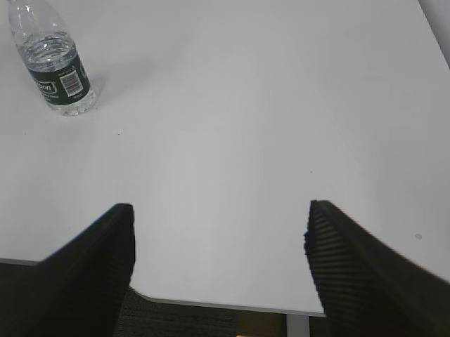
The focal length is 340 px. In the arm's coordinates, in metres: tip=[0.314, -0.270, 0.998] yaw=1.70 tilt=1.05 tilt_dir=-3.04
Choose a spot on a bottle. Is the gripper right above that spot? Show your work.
Bottle: at (58, 67)
Spot straight below the gripper: (205, 335)
Error right in the picture ≈ -0.167 m
Error up in the picture ≈ 0.253 m
Picture right, in the arm's axes = (cos(yaw), sin(yaw)) = (cos(1.70), sin(1.70)) = (-0.129, 0.992)
Picture up, in the arm's axes = (-sin(yaw), cos(yaw)) = (-0.992, -0.129)
Move = error right × picture right + error up × picture up = -0.167 × (-0.129, 0.992) + 0.253 × (-0.992, -0.129) = (-0.229, -0.198) m
Goal = tip + move = (0.314, -0.270) + (-0.229, -0.198) = (0.085, -0.468) m
Distance to move = √((-0.229)² + (-0.198)²) = 0.303 m
Lined up (within 0.02 m)? 0.303 ≥ 0.02, so no
